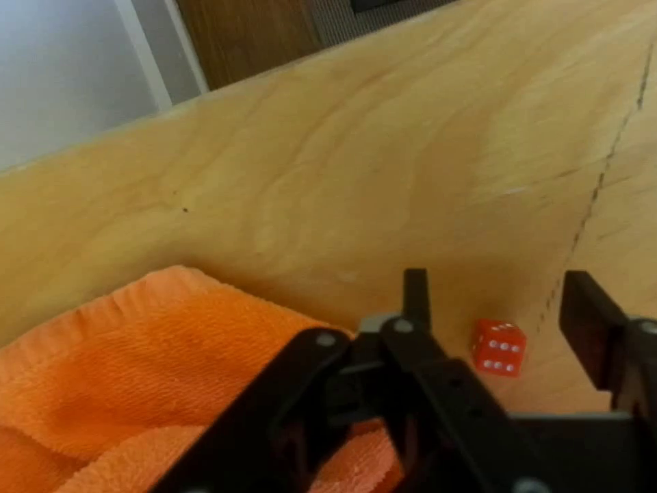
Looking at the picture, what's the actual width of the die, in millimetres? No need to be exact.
18 millimeters

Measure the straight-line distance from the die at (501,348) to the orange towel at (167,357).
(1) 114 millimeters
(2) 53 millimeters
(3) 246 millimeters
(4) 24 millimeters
1

